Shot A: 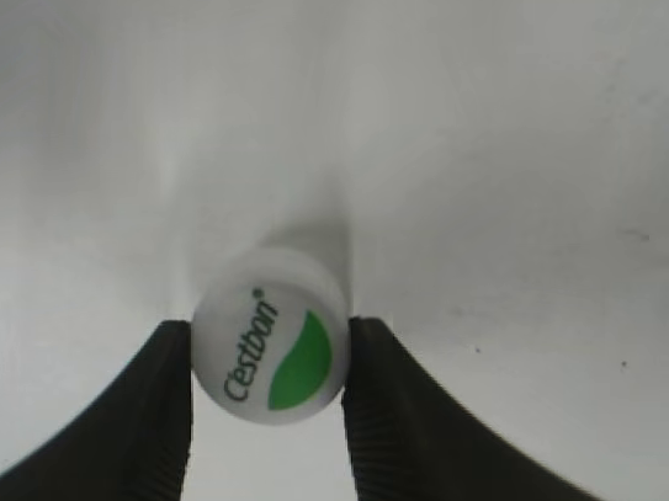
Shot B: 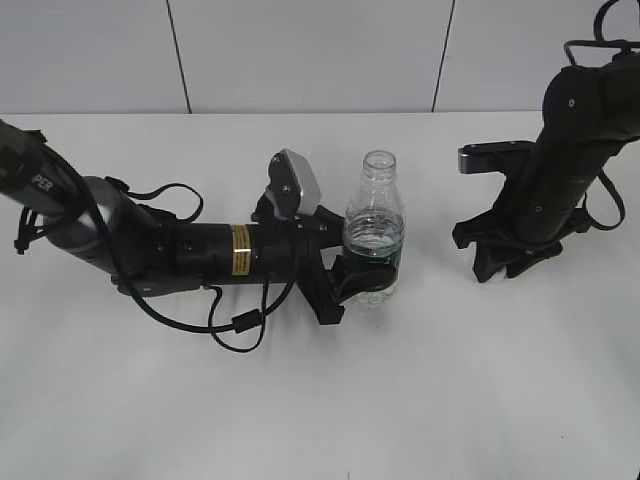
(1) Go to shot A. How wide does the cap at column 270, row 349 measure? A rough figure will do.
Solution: Around 30mm across.
